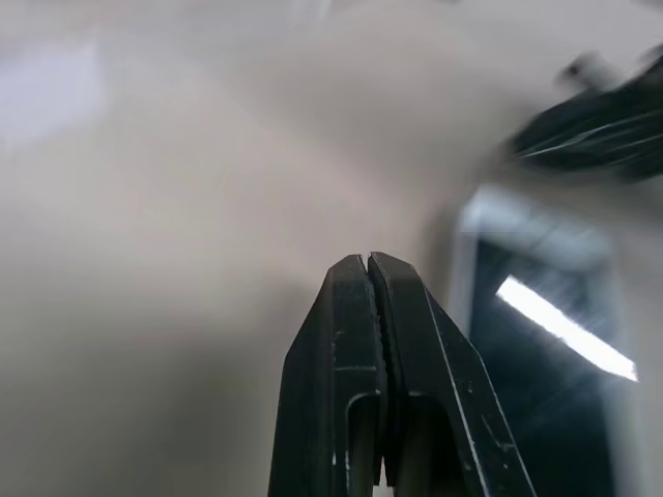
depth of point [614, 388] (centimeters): 12.5
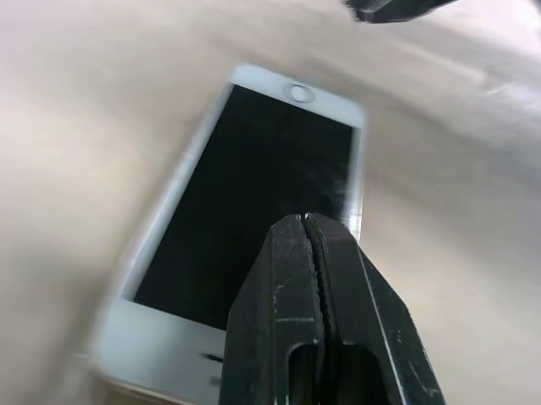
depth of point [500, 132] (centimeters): 18.7
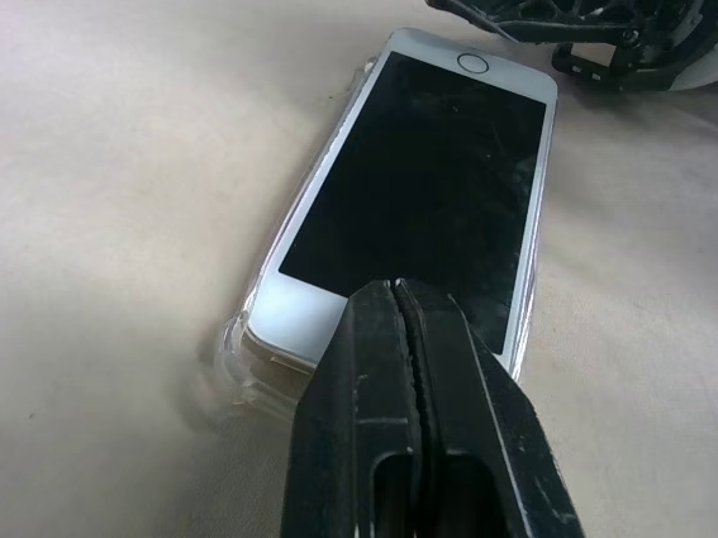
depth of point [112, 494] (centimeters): 8.7
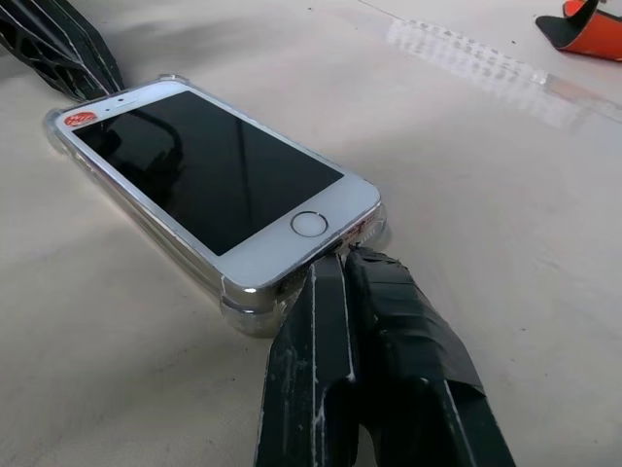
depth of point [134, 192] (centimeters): 11.4
